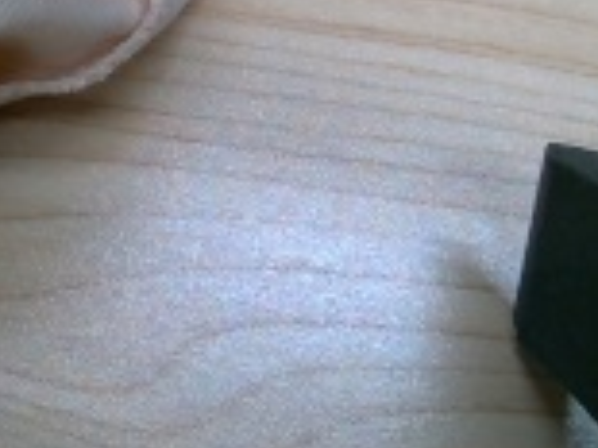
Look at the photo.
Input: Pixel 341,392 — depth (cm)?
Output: approximately 10.4 cm
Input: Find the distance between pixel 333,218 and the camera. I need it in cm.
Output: approximately 11.2 cm
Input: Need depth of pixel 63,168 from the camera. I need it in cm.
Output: approximately 10.7 cm
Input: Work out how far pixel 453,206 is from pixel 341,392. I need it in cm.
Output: approximately 2.9 cm
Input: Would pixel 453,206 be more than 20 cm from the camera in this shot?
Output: nope
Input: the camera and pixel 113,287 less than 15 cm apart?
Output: yep
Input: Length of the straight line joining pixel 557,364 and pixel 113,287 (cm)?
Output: approximately 4.9 cm
